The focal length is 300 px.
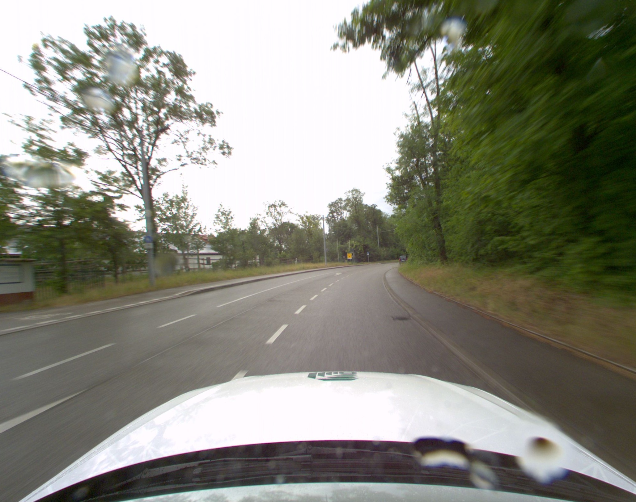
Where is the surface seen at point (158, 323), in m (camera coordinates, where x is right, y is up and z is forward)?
(-3.83, -1.73, 7.35)

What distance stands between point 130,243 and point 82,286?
14.1 ft

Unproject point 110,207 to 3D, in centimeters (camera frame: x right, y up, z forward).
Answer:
(-939, 195, 1403)

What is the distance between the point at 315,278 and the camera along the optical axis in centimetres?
2250

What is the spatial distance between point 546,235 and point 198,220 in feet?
92.9

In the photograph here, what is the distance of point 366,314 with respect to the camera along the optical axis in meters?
8.16

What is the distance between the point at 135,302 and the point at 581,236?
1330cm

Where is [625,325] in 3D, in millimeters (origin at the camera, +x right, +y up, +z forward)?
(4051, -969, 3774)

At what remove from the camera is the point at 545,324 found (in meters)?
4.82

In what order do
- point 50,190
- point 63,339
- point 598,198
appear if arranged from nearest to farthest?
point 598,198 < point 63,339 < point 50,190

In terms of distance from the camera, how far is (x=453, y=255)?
13.8 metres

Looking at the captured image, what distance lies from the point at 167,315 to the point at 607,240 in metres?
9.78

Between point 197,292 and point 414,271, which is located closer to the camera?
point 197,292

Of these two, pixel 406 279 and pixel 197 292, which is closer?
pixel 197 292

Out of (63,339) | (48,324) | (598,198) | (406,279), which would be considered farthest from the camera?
(406,279)

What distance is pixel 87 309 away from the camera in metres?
10.2

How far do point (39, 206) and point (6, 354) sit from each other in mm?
10012

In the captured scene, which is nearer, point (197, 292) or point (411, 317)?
point (411, 317)

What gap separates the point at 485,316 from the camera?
248 inches

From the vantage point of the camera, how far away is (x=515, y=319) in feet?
17.8

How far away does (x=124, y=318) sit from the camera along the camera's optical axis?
8096 millimetres

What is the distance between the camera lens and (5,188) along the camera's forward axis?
12.1 metres

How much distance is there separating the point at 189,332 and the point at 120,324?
2.33m
